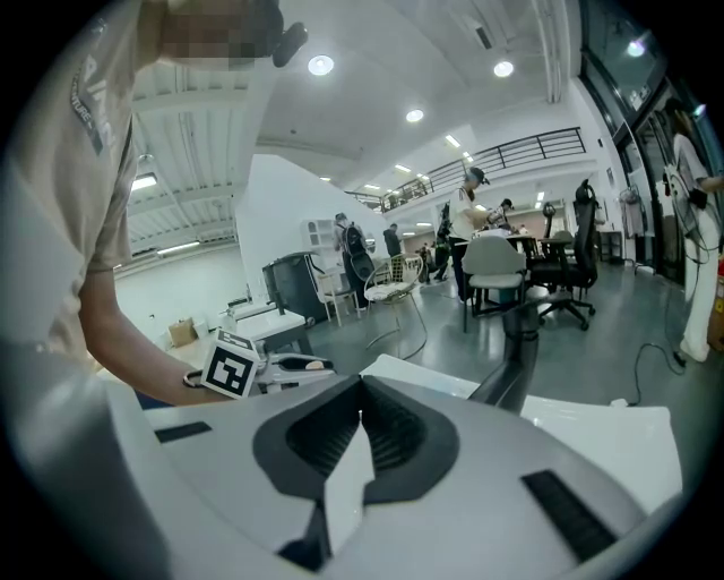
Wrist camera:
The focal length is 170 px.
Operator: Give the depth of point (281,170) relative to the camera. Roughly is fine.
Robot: 116 in
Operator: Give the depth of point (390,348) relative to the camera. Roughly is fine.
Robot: 55 in
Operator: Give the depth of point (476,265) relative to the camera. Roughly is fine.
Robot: 43 in
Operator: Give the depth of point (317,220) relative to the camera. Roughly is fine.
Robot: 135 in
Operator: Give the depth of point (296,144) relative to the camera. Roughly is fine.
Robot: 175 in
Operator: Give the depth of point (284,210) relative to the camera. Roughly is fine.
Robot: 119 in
